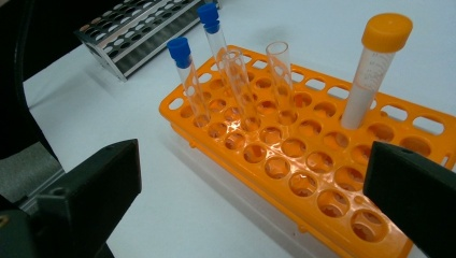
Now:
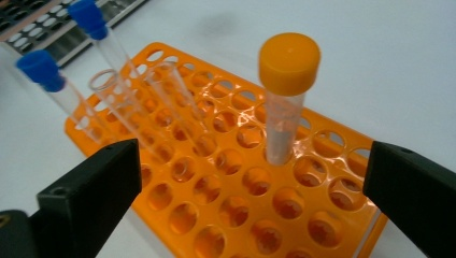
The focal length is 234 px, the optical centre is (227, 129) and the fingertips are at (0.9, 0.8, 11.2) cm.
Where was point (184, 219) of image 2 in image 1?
[277, 169]
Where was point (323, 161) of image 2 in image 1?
[391, 126]
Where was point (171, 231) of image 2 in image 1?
[267, 178]
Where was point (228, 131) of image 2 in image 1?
[305, 107]
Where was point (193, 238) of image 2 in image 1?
[287, 181]
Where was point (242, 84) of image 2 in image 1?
[311, 73]
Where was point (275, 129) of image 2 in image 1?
[362, 88]
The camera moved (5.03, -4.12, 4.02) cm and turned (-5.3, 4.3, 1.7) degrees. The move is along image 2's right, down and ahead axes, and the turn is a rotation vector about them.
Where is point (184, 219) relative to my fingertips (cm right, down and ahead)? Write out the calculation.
In image 1: (277, 169)
Lens distortion: small
Corrected for the turn = (277, 169) rotated by (5.3, -4.3, -1.7) degrees = (259, 145)
Shift in x = 259 - 184 = 75 px
Pixels from centre = 259 - 227 = 32 px
Depth = (focal length * move right - pixels from centre * move ahead) / shift = (234 * 5.03 - 32 * 4.02) / 75 = (1177.02 - 128.64) / 75 = 1048.38 / 75 = 14.0 cm
Right of the camera = (x - centre x) * depth / focal length = (184 - 227) * 14.0 / 234 = -2.6 cm
Down from the camera = (y - centre y) * depth / focal length = (219 - 129) * 14.0 / 234 = 5.4 cm
From the fingertips = (right, down, depth) - fingertips = (-2.6, 5.4, 14.0) - (0.9, 0.8, 11.2) = (-3.5, 4.6, 2.8) cm
Between the fingers? no
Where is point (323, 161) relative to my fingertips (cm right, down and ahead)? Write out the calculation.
In image 1: (391, 126)
Lens distortion: small
Corrected for the turn = (391, 126) rotated by (5.3, -4.3, -1.7) degrees = (367, 100)
Shift in y = 100 - 161 = -61 px
Pixels from centre = 100 - 129 = -29 px
Depth = (focal length * move down - pixels from centre * move ahead) / shift = (234 * (-4.12) - (-29) * 4.02) / (-61) = (-964.08 - (-116.58)) / (-61) = -847.5 / (-61) = 13.9 cm
Right of the camera = (x - centre x) * depth / focal length = (323 - 227) * 13.9 / 234 = 5.7 cm
Down from the camera = (y - centre y) * depth / focal length = (161 - 129) * 13.9 / 234 = 1.9 cm
From the fingertips = (right, down, depth) - fingertips = (5.7, 1.9, 13.9) - (0.9, 0.8, 11.2) = (4.8, 1.1, 2.7) cm
Between the fingers? no
